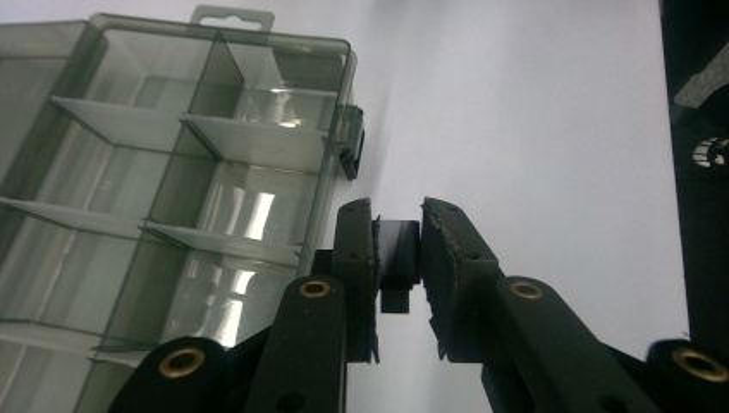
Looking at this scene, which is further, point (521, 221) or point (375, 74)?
point (375, 74)

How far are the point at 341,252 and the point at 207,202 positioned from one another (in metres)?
0.131

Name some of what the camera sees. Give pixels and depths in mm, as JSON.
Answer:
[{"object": "small black block", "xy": [396, 253], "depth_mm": 92}]

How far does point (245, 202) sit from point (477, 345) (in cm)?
14.3

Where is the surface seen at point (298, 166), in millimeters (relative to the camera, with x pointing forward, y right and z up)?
(187, -33, 20)

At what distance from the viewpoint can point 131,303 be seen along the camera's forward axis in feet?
0.472

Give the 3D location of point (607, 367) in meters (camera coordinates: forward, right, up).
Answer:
(0.052, 0.034, -0.023)

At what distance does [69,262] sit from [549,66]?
10.80 inches

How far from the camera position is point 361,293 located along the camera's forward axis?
0.255 ft

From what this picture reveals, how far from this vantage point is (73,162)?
0.193m

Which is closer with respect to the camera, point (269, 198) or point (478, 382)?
point (478, 382)

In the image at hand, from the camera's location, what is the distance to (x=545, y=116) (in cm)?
20.1

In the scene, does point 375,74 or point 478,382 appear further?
point 375,74

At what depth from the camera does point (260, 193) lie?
191 millimetres

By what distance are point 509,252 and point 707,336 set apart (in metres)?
0.102

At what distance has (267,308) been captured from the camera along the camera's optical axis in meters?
0.172

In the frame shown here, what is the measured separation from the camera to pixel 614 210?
183 millimetres

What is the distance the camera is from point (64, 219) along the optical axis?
0.164 m
